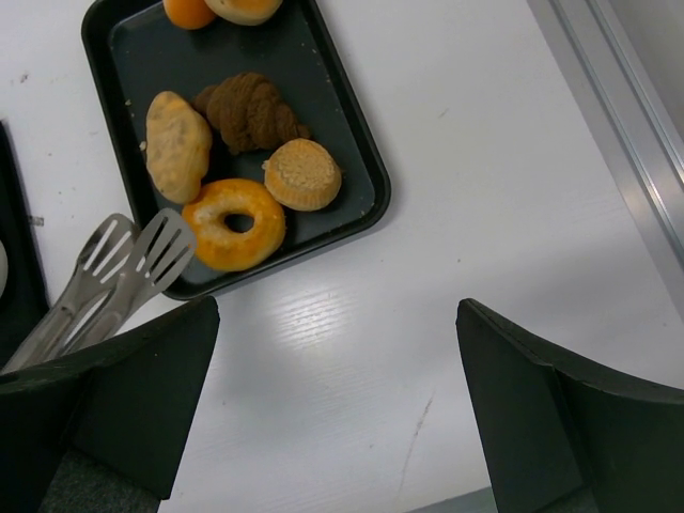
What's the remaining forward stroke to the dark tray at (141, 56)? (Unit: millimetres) About 369 mm along the axis.
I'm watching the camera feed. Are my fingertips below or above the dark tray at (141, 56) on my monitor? The fingertips appear below the dark tray at (141, 56) in the shot.
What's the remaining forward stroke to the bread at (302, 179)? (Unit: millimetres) About 197 mm along the axis.
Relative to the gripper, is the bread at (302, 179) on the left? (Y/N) Y
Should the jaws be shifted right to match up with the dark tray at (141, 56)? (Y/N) N
